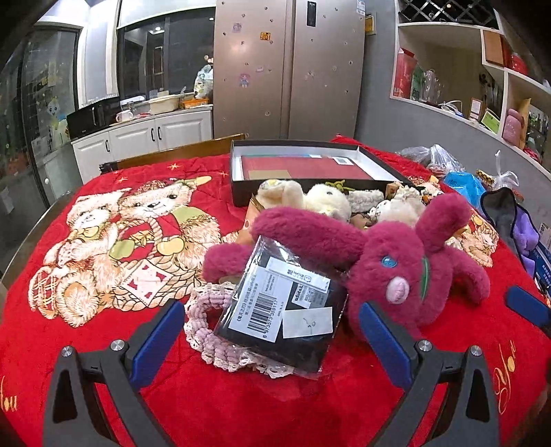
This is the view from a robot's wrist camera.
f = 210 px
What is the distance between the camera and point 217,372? Around 0.124 m.
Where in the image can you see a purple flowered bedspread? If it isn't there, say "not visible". not visible
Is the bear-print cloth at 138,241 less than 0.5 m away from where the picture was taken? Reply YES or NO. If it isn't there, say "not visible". YES.
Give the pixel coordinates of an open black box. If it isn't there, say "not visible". 303,165
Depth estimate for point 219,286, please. Somewhere near 0.143 m.
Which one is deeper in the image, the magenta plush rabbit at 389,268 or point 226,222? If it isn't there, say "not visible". Point 226,222 sits farther back.
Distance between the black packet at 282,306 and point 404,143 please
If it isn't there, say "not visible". It comes to 1.167 m.
